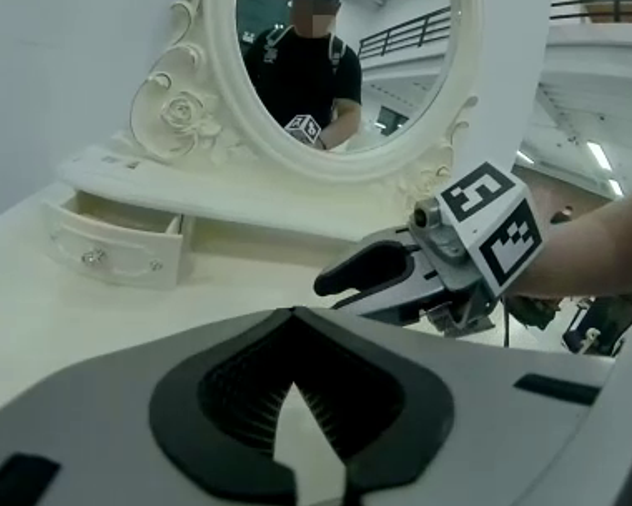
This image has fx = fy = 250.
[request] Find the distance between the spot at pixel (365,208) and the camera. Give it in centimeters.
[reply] 51 centimeters
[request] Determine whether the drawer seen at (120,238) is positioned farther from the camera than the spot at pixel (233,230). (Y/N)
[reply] N
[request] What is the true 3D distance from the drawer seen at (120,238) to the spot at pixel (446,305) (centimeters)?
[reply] 32 centimeters
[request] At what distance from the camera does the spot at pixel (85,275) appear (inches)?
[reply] 9 inches
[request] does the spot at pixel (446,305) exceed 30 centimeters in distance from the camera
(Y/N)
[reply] N
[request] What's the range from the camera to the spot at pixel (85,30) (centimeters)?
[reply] 20 centimeters
